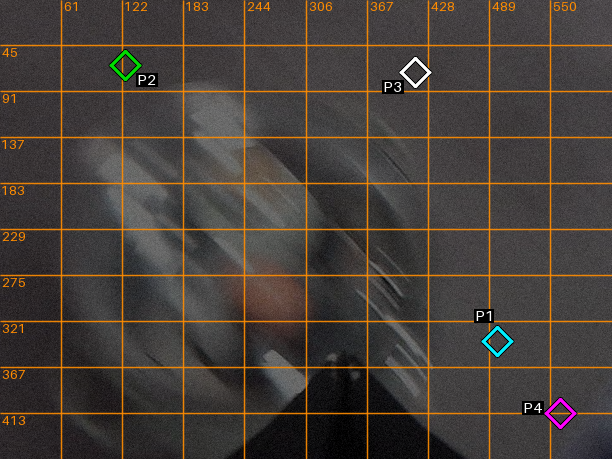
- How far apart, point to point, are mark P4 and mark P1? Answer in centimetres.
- 7.8 cm
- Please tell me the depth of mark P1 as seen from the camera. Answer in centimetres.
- 50.2 cm
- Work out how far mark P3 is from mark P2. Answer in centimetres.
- 32.6 cm
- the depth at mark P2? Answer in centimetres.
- 65.1 cm
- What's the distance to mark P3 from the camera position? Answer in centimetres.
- 68.5 cm
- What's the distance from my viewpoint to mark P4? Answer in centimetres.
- 46.8 cm
